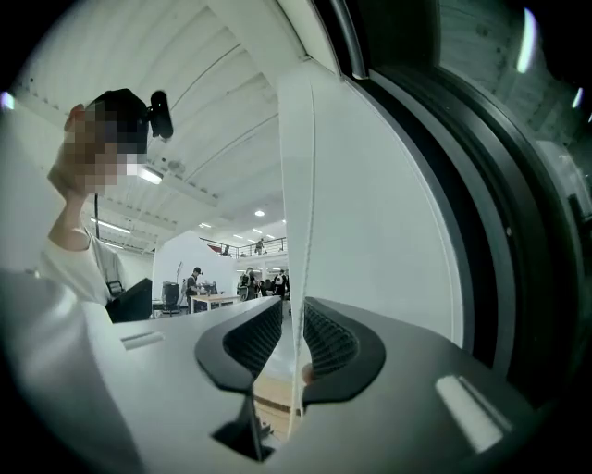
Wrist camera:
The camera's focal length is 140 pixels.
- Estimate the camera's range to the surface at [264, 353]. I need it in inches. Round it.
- I'd say 3 inches.
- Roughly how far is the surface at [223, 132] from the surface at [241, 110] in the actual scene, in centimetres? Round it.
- About 32 centimetres, straight-line.
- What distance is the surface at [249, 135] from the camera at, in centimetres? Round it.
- Around 123 centimetres.
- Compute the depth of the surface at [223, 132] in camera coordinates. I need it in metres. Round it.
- Somewhere near 1.14 metres.
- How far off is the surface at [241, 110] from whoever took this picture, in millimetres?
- 965 millimetres.
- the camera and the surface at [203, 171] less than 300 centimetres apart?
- yes
